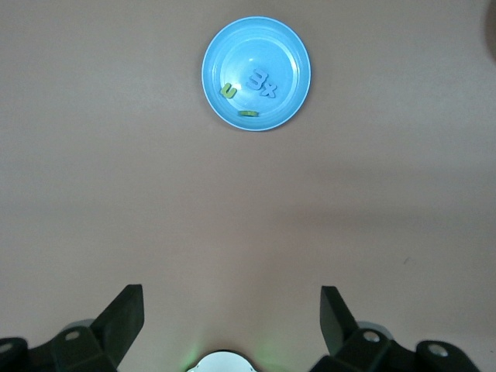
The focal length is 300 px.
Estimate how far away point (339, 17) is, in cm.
54.5
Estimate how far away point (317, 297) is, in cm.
66.6
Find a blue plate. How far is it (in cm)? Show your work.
Location: (256, 69)
Opposite edges: (256, 16), (256, 130)
Span in the image = 130 − 16 = 114 px
Actual span ≈ 19.9 cm
Depth = focal length × actual span ÷ span in the image = 300 × 19.9 ÷ 114 = 52.4 cm
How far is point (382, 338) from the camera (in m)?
0.103
